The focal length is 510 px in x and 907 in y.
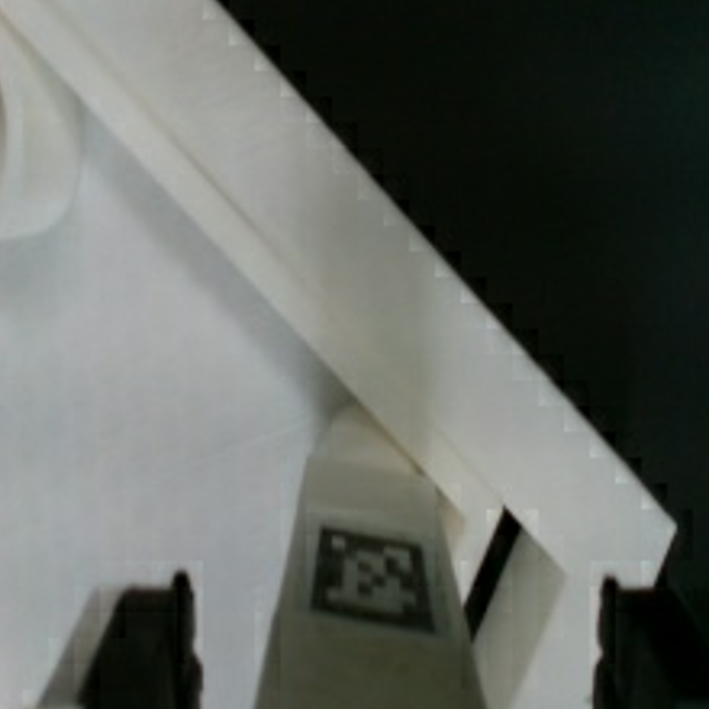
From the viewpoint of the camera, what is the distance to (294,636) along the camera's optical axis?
76mm

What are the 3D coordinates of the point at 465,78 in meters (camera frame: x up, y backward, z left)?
(0.043, -0.139, -0.030)

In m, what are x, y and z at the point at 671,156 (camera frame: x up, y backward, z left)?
(0.031, -0.140, -0.088)

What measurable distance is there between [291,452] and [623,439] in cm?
9.8

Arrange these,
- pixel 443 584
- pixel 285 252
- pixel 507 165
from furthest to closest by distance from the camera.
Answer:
pixel 507 165
pixel 285 252
pixel 443 584

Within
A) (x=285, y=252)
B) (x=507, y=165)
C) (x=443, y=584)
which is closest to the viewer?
(x=443, y=584)

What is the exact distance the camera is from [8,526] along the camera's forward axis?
16.0cm

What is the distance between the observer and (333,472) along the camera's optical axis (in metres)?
0.12

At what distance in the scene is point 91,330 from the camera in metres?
0.15

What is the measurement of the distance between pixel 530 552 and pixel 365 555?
0.07m

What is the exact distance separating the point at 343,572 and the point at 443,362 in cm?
4.5

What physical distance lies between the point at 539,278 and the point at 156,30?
106mm

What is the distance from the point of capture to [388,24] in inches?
5.44

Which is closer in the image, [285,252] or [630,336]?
[285,252]

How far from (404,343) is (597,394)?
0.215 feet

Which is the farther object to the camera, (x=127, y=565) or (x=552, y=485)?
(x=127, y=565)

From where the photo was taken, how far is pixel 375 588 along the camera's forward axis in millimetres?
88

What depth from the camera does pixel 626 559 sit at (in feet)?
0.41

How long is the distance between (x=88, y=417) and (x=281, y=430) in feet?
0.19

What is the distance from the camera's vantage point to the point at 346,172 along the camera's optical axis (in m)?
0.12

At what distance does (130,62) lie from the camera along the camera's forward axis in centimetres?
11.7

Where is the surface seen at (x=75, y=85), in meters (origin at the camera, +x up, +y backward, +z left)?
(0.035, -0.118, 0.064)
